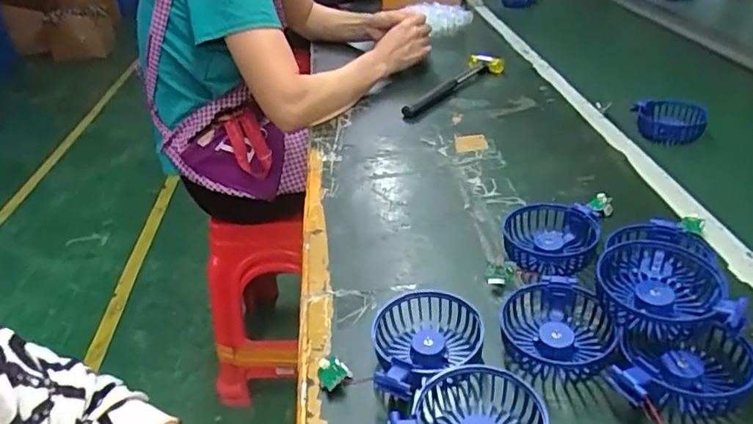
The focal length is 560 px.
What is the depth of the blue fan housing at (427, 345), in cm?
45.1
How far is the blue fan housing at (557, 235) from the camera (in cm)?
55.9
